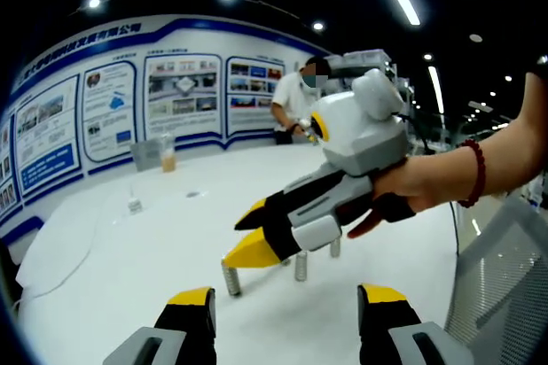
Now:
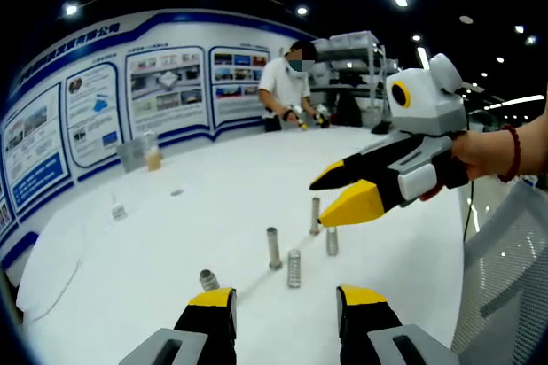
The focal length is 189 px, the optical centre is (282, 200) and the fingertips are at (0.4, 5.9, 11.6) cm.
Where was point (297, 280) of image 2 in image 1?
[303, 275]
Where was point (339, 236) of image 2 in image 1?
[341, 241]
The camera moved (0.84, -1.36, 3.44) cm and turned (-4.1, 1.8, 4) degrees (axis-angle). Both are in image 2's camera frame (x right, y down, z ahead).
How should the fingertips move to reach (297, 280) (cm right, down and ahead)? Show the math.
Same point in image 1: (303, 275)
Lens distortion: small
Corrected for the turn = (303, 275) rotated by (4.1, -1.8, -4) degrees = (301, 258)
Disparity in y = 258 − 280 = -22 px
Pixels from centre = 258 − 200 = 58 px
Depth = (focal length × move down − pixels from centre × move ahead) / disparity = (189 × (-1.36) − 58 × 3.44) / (-22) = (-257.04 − 199.52) / (-22) = -456.56 / (-22) = 20.8 cm
Right of the camera ≈ 1.8 cm
Down from the camera ≈ 9.4 cm
Offset = (right, down, depth) − fingertips = (1.8, 9.4, 20.8) − (0.4, 5.9, 11.6) = (1.4, 3.5, 9.2) cm
Between the fingers? no
